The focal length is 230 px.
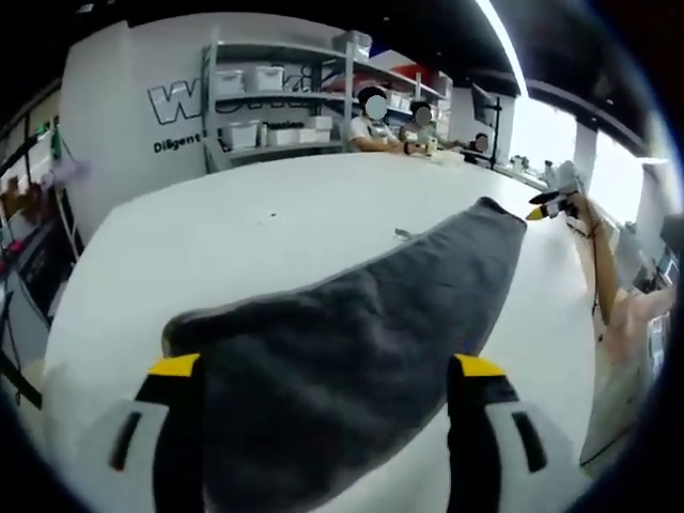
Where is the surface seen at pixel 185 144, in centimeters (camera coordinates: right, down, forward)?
(-155.8, -114.9, 172.9)

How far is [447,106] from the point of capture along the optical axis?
3925 millimetres

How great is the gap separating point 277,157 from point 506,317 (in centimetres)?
272.0

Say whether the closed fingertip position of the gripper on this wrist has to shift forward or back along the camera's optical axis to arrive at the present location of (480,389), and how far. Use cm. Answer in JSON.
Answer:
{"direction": "back", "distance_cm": 6.0}

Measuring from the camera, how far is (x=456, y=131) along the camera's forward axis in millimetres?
4448

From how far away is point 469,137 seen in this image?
4247 mm

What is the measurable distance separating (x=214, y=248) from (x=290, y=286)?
0.155m

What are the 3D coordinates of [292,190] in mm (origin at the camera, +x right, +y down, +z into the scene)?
(-107, -160, 532)

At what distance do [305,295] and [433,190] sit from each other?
1.867 ft

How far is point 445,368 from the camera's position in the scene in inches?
5.46

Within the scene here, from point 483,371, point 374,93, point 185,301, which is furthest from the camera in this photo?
point 374,93

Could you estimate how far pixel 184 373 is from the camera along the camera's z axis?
7.3 cm

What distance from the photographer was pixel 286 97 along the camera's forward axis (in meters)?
2.201

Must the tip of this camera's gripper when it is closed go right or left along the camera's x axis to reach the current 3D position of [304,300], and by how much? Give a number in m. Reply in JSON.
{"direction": "left", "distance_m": 0.024}

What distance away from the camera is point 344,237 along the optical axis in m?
0.342

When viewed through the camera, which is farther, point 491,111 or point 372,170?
point 491,111

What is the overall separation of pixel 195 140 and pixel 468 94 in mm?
5891

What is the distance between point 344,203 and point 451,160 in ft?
3.500

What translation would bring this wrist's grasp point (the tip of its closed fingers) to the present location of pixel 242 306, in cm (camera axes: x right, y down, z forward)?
(-7.3, -1.0, 4.2)

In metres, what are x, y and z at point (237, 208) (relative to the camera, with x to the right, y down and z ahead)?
(-0.208, -0.099, 0.438)

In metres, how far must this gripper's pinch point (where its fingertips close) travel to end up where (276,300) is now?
0.073

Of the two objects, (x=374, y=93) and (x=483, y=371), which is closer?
(x=483, y=371)

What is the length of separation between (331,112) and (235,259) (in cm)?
306.9

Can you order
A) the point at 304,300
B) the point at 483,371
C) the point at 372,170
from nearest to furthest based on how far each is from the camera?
the point at 483,371
the point at 304,300
the point at 372,170

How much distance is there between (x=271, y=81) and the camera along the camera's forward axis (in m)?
1.473

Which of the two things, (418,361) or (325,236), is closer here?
(418,361)

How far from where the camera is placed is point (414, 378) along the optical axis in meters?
0.134
